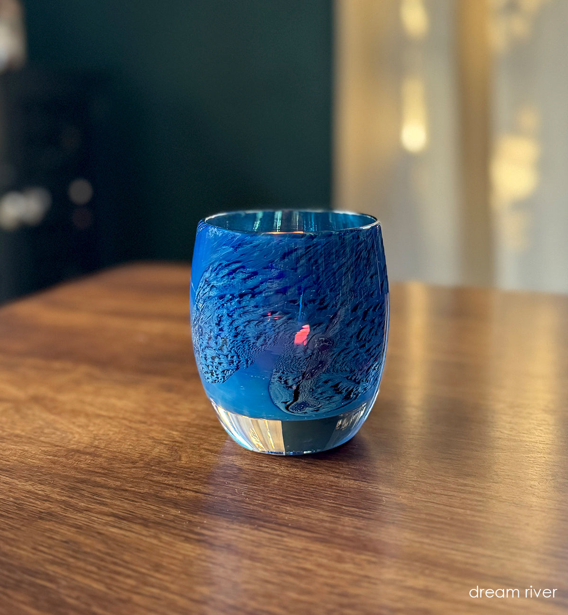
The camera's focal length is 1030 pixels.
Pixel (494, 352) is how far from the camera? 53.6 centimeters
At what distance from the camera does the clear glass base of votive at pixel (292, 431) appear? 40.0 centimeters
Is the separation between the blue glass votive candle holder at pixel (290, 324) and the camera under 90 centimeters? yes
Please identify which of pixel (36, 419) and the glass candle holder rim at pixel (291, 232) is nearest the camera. the glass candle holder rim at pixel (291, 232)
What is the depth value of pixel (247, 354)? 38.5 centimeters
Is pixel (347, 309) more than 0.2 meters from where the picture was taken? yes
